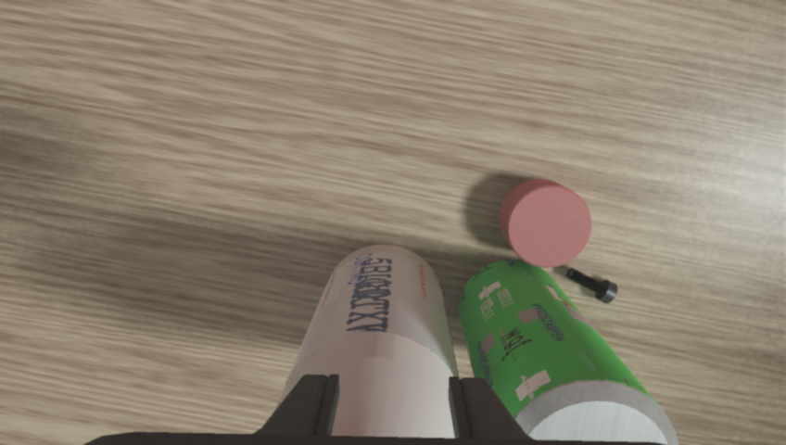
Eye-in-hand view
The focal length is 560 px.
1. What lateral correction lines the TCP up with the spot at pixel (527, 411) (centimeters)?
right by 3.8 cm
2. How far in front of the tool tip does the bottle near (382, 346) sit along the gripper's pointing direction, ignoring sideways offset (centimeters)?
4.1 cm
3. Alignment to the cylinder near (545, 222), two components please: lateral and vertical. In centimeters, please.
right by 6.9 cm / up by 0.7 cm
